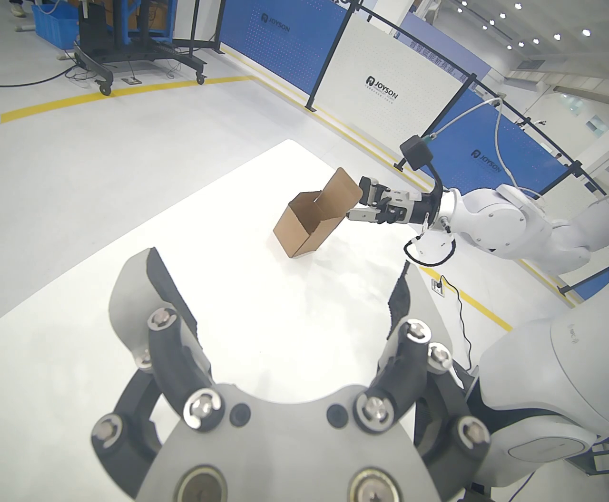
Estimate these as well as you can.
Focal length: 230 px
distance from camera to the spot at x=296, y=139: 225.6 centimetres
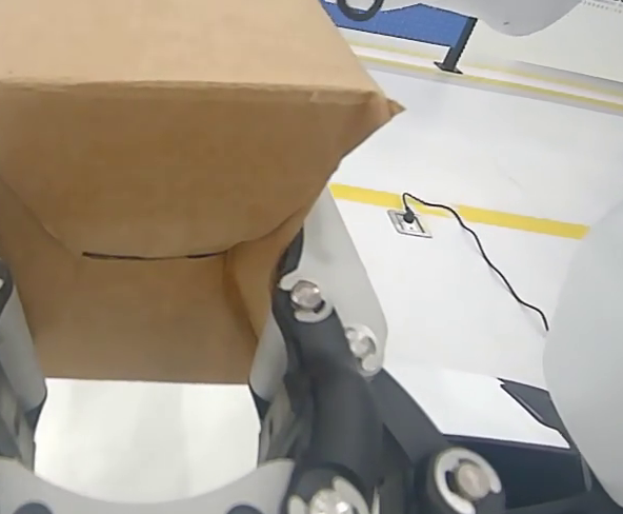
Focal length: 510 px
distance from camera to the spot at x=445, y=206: 202.4 centimetres
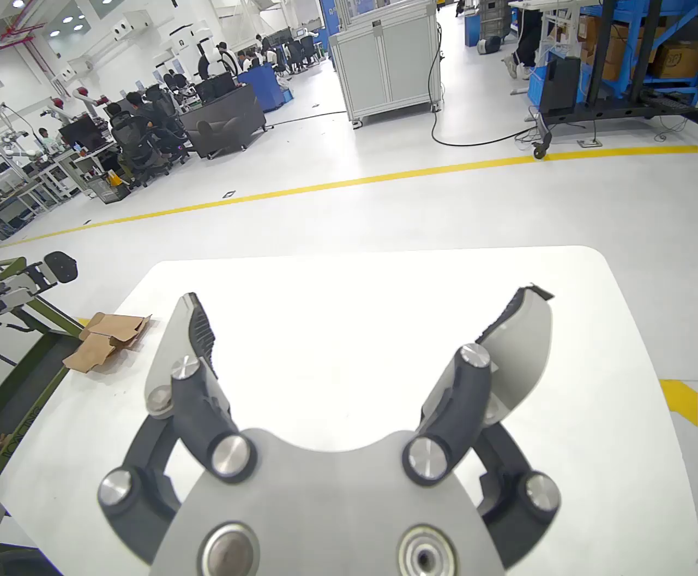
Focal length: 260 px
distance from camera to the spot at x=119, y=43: 478.0 centimetres
